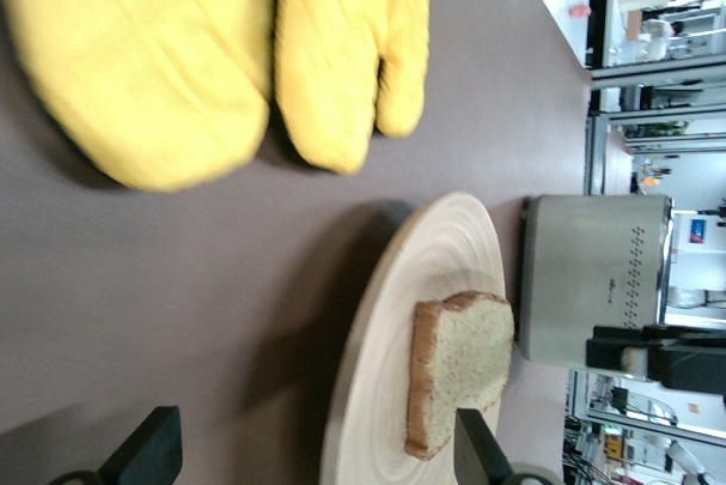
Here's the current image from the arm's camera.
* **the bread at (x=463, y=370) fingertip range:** 163 mm
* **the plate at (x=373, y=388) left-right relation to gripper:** right
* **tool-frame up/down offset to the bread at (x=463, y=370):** down 22 mm
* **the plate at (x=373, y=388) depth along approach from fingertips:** 58 mm
